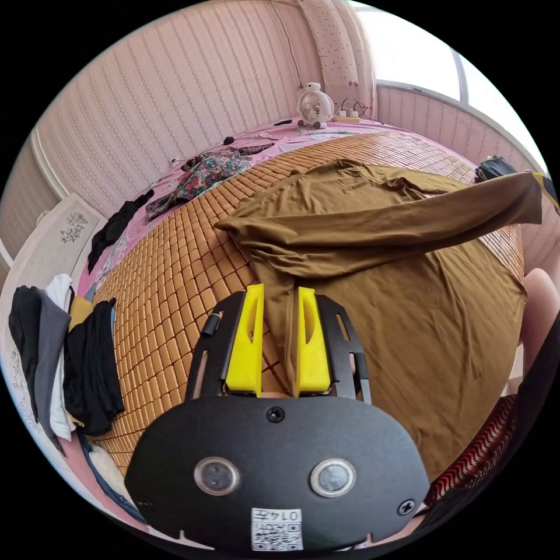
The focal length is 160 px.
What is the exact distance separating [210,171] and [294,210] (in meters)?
0.385

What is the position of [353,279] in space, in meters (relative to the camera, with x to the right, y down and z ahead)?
(0.092, -0.008, 0.198)

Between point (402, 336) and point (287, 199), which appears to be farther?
point (287, 199)

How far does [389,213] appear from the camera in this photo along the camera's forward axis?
231 millimetres

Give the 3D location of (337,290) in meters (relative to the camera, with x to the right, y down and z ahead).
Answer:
(0.069, 0.006, 0.195)

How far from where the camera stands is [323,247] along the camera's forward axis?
9.22 inches

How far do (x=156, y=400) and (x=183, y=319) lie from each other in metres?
0.141

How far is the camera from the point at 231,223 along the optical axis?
0.279 metres

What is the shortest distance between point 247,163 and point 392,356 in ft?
2.180

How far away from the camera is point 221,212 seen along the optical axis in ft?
1.152

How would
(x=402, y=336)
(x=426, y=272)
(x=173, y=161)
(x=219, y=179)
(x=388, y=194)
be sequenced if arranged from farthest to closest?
(x=173, y=161), (x=219, y=179), (x=388, y=194), (x=426, y=272), (x=402, y=336)

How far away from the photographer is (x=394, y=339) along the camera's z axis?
0.497 feet

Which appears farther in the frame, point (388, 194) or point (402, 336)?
point (388, 194)

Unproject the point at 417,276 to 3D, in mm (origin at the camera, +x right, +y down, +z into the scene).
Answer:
(184, -12, 176)

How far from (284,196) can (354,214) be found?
149mm

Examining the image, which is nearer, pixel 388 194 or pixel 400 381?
pixel 400 381

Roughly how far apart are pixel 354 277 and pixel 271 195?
258 millimetres

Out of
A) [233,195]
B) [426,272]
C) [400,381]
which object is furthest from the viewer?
[233,195]

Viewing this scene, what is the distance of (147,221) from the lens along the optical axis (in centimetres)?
47.9

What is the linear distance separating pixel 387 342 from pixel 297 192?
31.7 cm

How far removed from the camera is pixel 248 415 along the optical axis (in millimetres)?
44

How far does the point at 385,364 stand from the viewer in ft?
0.466

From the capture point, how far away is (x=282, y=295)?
0.208 meters
